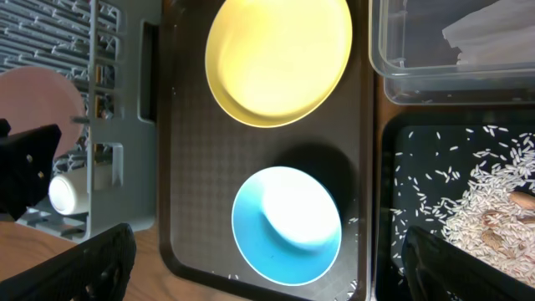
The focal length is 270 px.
the small white cup at [71, 191] left or right of hand: left
forward reach from the fingertips to the small white cup at [71, 191] (m): 0.230
